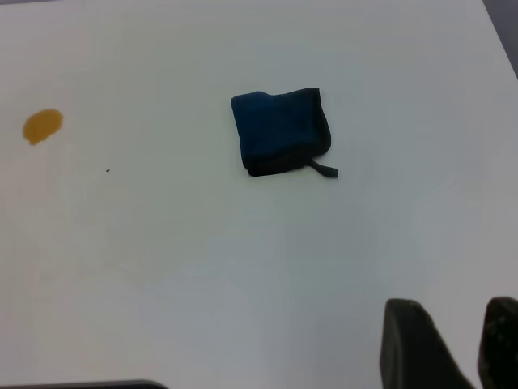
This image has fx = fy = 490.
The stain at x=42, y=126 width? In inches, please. 2.1in.
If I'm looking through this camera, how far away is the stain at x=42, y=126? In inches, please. 24.6in.
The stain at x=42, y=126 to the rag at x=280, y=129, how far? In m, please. 0.300m.
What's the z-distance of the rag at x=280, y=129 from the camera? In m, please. 0.586m.
